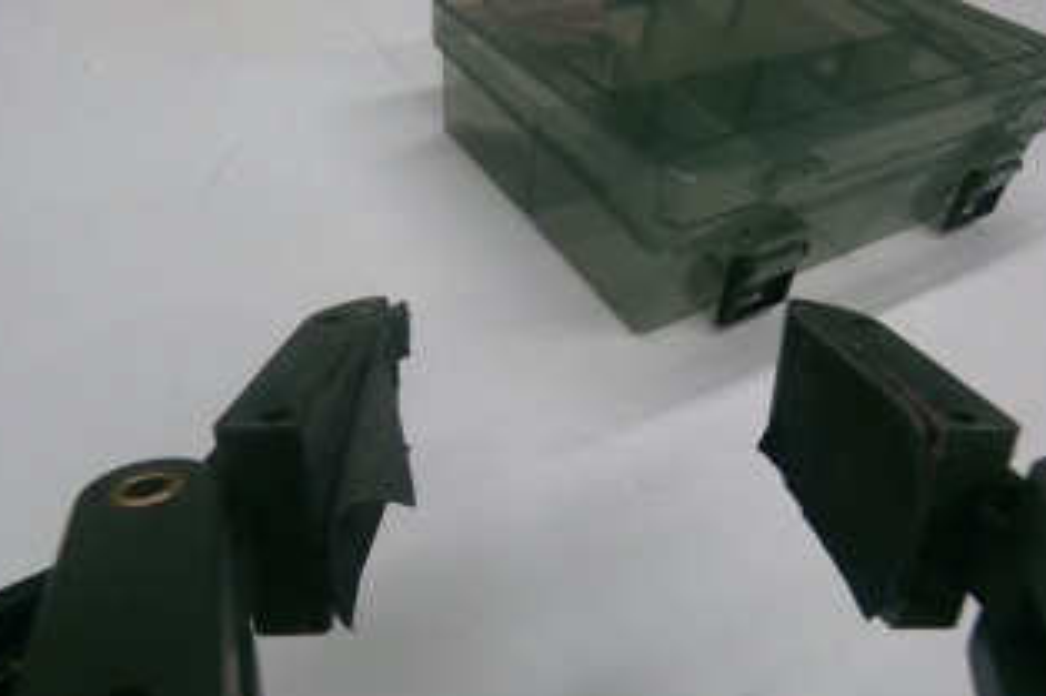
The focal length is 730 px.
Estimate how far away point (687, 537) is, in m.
0.177
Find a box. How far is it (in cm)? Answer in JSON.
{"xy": [681, 201], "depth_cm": 18.0}
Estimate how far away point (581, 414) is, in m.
0.197
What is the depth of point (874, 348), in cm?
9.4
